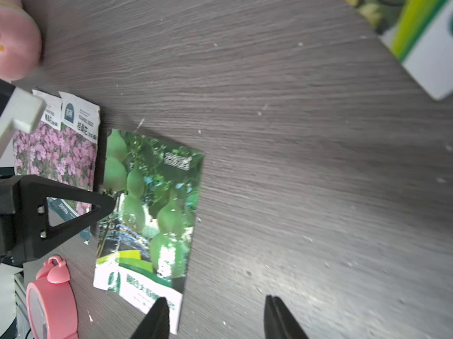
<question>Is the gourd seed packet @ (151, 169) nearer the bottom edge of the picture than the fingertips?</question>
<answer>no</answer>
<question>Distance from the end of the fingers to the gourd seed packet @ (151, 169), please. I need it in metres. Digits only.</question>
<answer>0.163</answer>
